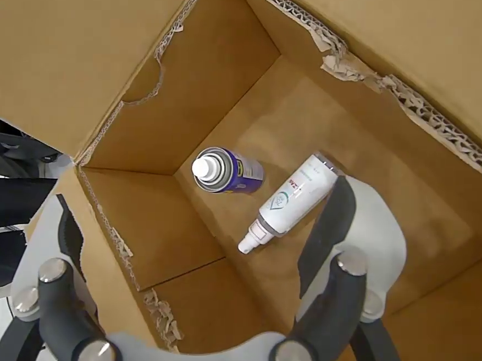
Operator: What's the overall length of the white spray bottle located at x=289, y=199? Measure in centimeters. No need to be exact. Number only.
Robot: 14
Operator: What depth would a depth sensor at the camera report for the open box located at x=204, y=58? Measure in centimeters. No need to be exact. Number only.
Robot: 27
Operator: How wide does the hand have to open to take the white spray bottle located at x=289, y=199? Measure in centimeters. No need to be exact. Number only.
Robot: 4
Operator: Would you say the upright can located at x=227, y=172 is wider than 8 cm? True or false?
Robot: false
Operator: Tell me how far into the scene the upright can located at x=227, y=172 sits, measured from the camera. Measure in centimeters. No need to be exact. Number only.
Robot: 26
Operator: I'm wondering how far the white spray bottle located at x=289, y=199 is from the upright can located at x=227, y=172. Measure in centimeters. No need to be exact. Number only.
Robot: 7
